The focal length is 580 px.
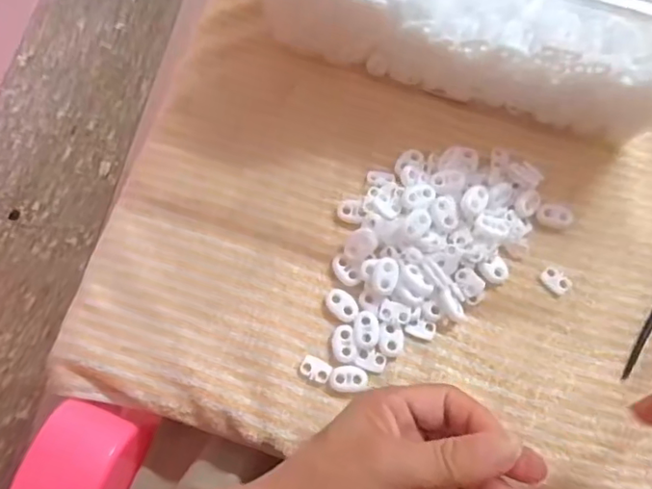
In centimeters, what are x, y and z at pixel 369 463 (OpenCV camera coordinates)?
(1.9, 9.6, 25.4)

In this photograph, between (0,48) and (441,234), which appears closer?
(441,234)

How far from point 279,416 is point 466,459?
12.2cm

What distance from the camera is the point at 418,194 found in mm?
368

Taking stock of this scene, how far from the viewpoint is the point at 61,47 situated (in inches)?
39.86

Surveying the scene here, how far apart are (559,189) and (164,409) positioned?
0.30m

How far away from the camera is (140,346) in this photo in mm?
345

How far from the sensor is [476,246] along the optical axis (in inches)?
14.24

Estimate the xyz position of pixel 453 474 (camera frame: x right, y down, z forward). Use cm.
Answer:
(5.6, 10.1, 25.5)

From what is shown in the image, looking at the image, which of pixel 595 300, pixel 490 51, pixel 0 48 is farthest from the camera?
pixel 0 48

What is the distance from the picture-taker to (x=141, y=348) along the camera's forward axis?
345mm

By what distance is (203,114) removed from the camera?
397mm

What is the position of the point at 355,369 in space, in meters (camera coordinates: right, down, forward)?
(0.018, 0.075, 0.346)

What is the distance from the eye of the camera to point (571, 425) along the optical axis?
0.34 meters

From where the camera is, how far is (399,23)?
0.34 meters

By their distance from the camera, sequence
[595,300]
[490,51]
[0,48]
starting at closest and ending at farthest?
[490,51]
[595,300]
[0,48]

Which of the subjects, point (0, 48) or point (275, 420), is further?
point (0, 48)

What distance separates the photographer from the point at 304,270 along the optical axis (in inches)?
14.51

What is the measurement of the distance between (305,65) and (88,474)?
30.1 centimetres

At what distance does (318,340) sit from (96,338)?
5.27 inches

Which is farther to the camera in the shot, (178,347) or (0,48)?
(0,48)

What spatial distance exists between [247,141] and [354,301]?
13.3cm

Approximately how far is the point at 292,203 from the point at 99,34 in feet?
2.69
